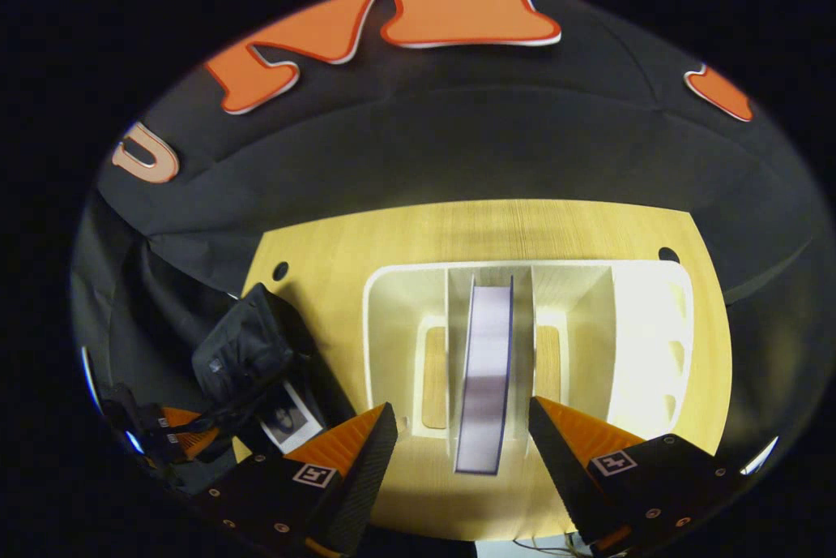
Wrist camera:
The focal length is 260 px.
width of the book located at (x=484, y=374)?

3.1 cm

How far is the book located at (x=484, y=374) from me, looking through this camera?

16.4 cm

